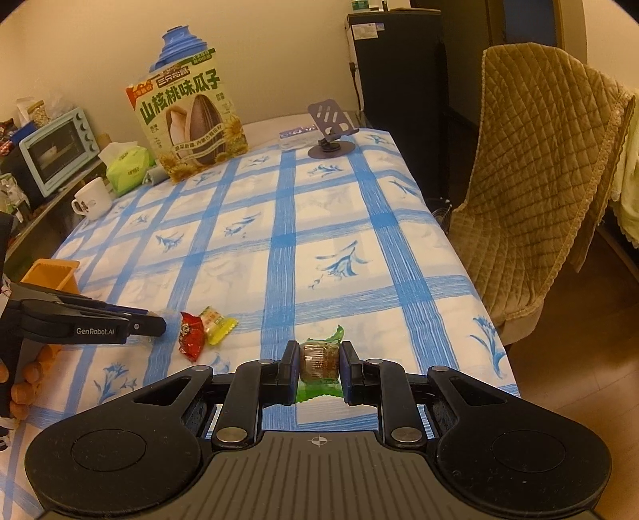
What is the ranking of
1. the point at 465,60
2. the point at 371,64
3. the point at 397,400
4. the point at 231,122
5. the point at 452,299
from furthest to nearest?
the point at 465,60 > the point at 371,64 > the point at 231,122 > the point at 452,299 > the point at 397,400

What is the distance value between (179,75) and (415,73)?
0.688 metres

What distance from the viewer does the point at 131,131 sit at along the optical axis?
3.672 feet

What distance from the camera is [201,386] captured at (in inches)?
3.06

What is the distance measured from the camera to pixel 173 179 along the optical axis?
1.857 feet

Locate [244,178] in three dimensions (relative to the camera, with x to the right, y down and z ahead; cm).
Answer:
(-13.3, -17.3, 49.5)

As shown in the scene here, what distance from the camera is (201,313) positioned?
26.0 centimetres

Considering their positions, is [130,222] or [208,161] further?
[208,161]

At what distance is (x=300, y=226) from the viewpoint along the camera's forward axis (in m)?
0.348

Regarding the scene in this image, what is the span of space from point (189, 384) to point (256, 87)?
4.176 feet

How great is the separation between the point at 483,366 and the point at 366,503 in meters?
0.184

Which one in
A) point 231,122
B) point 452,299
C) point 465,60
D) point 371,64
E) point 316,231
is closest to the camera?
point 452,299

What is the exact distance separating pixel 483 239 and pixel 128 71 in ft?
5.124

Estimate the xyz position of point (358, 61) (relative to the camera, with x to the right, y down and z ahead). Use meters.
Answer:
(0.117, -0.651, 0.729)

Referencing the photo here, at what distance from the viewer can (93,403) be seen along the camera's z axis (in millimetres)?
213

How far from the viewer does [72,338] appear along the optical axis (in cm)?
13.7

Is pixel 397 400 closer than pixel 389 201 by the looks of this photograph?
Yes

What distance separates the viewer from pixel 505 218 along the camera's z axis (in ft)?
2.194

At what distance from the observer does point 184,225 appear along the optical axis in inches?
16.37

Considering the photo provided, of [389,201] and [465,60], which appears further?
[465,60]

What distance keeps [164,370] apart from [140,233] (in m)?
0.307

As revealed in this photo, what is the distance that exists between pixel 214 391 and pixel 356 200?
1.053 feet

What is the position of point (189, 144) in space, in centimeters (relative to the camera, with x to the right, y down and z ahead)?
(-26.7, -27.1, 52.9)
